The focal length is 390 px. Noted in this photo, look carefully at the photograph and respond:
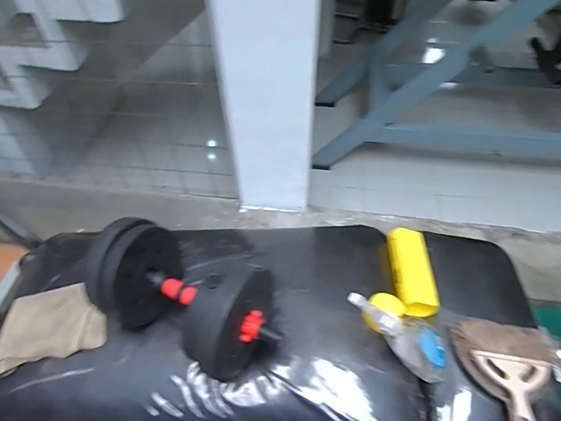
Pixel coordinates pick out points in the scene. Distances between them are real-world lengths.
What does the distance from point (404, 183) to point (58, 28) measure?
1.851 m

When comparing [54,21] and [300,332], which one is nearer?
[300,332]

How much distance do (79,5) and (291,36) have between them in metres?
0.719

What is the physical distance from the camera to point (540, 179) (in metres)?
2.286

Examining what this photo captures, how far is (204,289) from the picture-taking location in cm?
60.7

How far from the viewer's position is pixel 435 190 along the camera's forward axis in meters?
2.302

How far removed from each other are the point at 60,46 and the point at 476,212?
214.4 cm

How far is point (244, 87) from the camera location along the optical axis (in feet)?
4.346

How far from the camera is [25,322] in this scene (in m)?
0.774

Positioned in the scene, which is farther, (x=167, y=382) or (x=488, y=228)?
(x=488, y=228)

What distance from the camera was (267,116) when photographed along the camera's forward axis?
55.02 inches

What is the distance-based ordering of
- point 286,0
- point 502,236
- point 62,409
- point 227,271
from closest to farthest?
point 227,271
point 62,409
point 286,0
point 502,236

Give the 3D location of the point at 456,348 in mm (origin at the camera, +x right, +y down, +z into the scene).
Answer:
(311, 245, 710)

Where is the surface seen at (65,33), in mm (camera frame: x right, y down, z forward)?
(-781, -641, 1396)

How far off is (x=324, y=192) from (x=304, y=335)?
1.164 meters

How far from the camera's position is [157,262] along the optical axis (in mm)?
747

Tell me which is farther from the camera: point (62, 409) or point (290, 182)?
point (290, 182)

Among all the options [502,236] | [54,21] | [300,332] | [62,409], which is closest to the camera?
[62,409]

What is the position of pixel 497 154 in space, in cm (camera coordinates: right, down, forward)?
(125.4, -32.3, 233.0)

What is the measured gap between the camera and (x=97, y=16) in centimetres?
132.5

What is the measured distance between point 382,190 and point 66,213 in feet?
5.482

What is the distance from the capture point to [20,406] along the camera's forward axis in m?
0.735

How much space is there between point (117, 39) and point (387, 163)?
5.205ft
